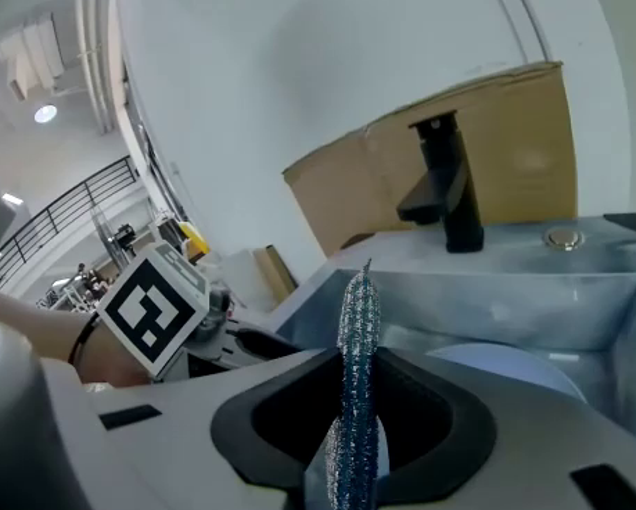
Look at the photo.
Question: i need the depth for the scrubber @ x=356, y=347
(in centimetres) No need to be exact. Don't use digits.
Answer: Ten centimetres.

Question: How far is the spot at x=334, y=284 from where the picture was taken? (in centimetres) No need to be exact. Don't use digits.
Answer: Thirty-six centimetres.

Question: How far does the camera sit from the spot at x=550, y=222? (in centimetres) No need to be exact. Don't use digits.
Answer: Sixteen centimetres.

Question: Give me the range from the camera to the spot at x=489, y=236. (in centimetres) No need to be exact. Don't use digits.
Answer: Twenty-two centimetres.

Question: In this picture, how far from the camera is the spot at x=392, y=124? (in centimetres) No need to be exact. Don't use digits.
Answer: Twenty-eight centimetres.

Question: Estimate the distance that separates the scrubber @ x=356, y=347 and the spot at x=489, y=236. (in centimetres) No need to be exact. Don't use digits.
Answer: Twenty-four centimetres.

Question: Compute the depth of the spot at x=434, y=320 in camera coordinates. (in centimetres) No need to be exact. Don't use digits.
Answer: Twenty-eight centimetres.

